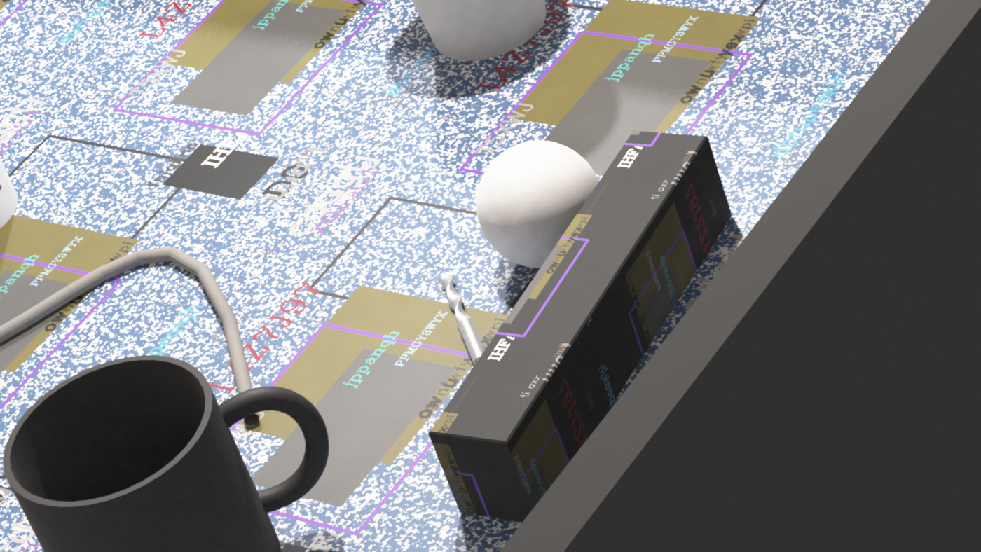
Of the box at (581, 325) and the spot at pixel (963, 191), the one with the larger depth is the box at (581, 325).
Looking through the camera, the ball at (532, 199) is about 139 cm away.
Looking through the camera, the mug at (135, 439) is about 135 cm away.
